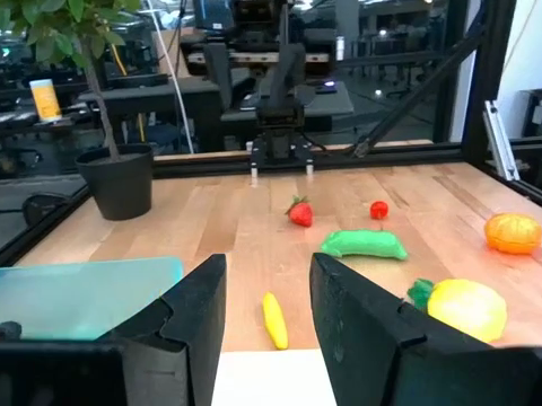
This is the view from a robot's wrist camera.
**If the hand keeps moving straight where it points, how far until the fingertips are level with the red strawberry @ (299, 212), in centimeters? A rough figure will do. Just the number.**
38

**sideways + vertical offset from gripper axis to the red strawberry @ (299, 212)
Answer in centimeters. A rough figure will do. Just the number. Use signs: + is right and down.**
8, 13

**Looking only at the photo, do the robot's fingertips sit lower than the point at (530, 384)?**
no

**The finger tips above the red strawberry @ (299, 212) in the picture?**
no

